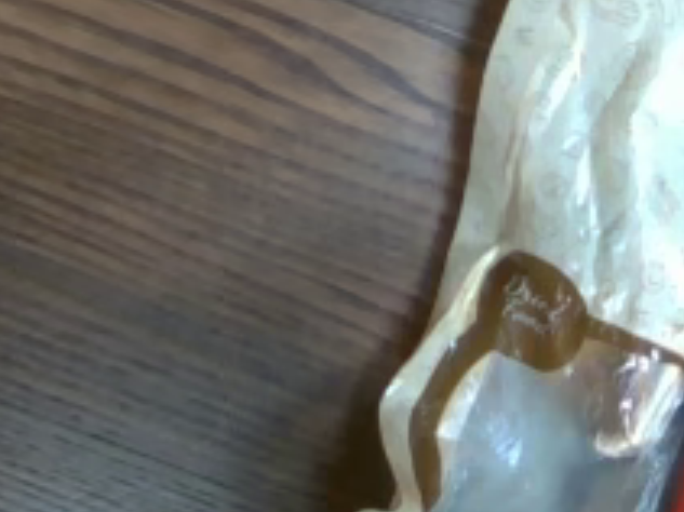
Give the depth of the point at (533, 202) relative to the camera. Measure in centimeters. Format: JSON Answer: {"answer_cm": 20}
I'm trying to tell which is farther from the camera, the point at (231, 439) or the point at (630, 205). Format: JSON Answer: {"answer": "point at (231, 439)"}
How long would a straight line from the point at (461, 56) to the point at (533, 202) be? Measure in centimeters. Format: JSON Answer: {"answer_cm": 4}
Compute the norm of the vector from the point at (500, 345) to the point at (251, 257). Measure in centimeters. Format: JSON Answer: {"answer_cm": 5}
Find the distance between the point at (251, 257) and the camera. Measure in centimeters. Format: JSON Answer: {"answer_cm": 22}
